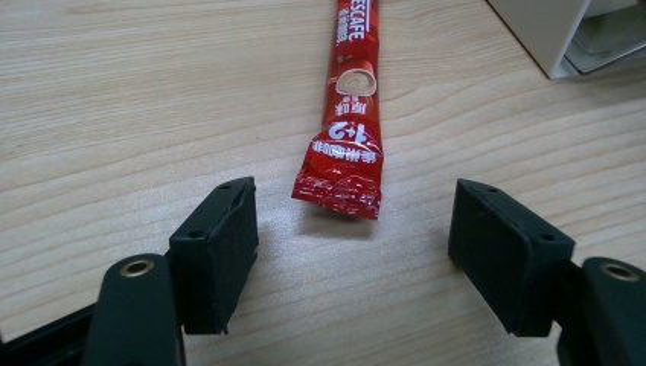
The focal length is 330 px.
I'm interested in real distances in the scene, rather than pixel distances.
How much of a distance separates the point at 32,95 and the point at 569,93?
228 millimetres

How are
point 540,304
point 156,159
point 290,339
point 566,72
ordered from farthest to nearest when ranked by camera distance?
point 566,72, point 156,159, point 290,339, point 540,304

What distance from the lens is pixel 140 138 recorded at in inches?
5.03

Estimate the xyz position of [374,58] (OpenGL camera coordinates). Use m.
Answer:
(0.020, 0.050, -0.132)

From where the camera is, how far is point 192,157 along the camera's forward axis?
12.3 centimetres

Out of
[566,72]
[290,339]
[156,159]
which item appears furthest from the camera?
[566,72]

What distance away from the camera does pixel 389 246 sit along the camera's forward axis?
108 millimetres

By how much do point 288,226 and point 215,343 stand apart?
0.132ft

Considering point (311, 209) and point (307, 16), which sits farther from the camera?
point (307, 16)

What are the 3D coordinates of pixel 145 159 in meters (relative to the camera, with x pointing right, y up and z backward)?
(-0.066, 0.009, -0.123)

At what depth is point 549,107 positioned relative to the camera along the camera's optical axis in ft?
0.45

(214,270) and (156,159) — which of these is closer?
(214,270)

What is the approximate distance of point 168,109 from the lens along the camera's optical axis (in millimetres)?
135

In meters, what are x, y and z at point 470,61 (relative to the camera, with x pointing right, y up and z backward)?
(0.067, 0.056, -0.151)

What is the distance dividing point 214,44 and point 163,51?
2.3 centimetres

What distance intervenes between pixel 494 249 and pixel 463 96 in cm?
8.8

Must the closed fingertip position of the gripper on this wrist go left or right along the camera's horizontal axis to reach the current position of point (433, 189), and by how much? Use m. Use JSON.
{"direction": "right", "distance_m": 0.030}

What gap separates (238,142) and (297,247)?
4.8cm

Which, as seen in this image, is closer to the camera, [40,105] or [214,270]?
[214,270]

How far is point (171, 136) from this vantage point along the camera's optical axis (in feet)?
0.42

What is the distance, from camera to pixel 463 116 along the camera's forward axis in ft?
0.44

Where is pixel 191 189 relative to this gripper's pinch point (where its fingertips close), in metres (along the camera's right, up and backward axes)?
(-0.056, 0.005, -0.003)

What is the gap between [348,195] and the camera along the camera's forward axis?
0.333ft

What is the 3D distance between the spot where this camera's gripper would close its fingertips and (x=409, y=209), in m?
0.02

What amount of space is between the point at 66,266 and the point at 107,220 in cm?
1.8

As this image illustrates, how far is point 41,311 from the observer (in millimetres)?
97

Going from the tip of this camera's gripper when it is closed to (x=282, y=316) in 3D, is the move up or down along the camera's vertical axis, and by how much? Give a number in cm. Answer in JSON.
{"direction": "down", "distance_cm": 3.2}
